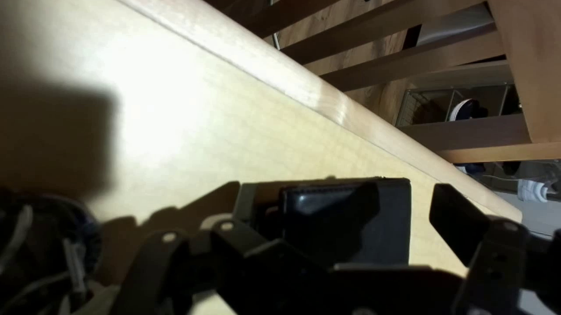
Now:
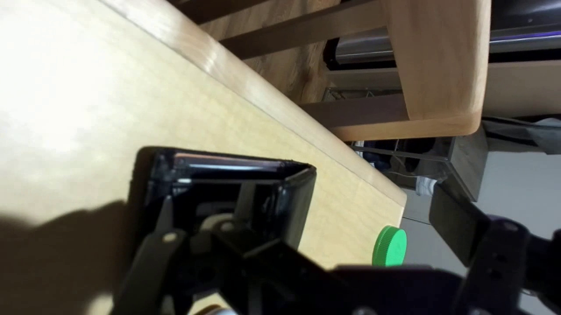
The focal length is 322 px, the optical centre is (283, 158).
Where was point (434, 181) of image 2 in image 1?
[540, 184]
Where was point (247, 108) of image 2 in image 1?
[371, 149]
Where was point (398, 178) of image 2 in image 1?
[493, 181]
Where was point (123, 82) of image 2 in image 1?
[283, 145]
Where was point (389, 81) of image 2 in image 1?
[479, 78]
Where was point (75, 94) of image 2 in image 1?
[253, 161]
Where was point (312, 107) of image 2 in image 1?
[414, 130]
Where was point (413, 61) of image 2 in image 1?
[538, 86]
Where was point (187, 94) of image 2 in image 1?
[326, 146]
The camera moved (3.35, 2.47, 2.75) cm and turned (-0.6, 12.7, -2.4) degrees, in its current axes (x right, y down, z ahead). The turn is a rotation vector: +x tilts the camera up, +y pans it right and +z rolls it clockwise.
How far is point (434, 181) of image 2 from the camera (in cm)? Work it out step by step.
Match in image 1: (540, 184)
Lens distortion: small
Without the rotation = (540, 184) rotated by (0.6, -12.7, 2.4) degrees = (438, 185)
Shift in x = 438 − 434 = 4 px, too small to triangulate
Depth ≈ 145.5 cm
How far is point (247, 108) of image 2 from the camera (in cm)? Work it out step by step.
Match in image 1: (371, 149)
Lens distortion: small
Without the rotation = (371, 149) rotated by (0.6, -12.7, 2.4) degrees = (298, 148)
Shift in x = 298 − 247 = 51 px
Pixels from centre = 298 − 283 = 15 px
Depth = (focal length × move right − pixels from centre × move ahead) / shift = (322 × 3.35 − 15 × 2.75) / 51 = (1078.7 − 41.25) / 51 = 1037.45 / 51 = 20.3 cm
